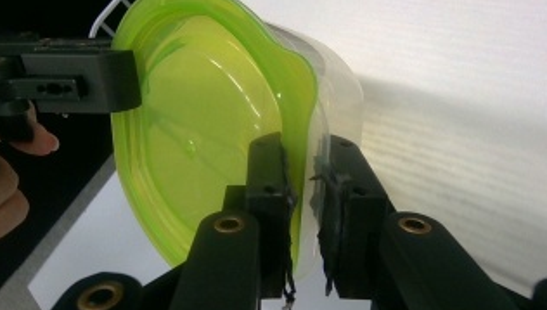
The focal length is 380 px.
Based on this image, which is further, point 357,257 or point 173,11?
point 173,11

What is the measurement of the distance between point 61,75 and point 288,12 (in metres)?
0.17

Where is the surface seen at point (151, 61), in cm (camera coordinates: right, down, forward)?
(-5.2, -4.0, 15.7)

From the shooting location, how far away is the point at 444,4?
20.9 centimetres

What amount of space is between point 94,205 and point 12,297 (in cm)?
135.9

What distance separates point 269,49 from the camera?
4.07 inches

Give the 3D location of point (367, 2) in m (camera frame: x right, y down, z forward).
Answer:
(0.058, -0.094, 0.232)

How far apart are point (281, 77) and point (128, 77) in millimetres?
74

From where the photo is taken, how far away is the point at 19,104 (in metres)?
0.14

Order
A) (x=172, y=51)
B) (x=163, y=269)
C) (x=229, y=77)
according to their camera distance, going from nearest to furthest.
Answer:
1. (x=229, y=77)
2. (x=172, y=51)
3. (x=163, y=269)

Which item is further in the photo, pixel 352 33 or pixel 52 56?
pixel 352 33

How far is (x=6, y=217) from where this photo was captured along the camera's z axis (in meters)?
0.19

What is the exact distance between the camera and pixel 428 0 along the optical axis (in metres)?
0.21

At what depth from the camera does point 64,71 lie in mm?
137

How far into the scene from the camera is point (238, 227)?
70 millimetres

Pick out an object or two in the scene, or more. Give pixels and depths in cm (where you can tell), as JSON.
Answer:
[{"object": "lid", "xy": [199, 115], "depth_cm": 14.9}, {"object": "tub", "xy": [333, 87]}]

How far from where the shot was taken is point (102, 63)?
0.442ft
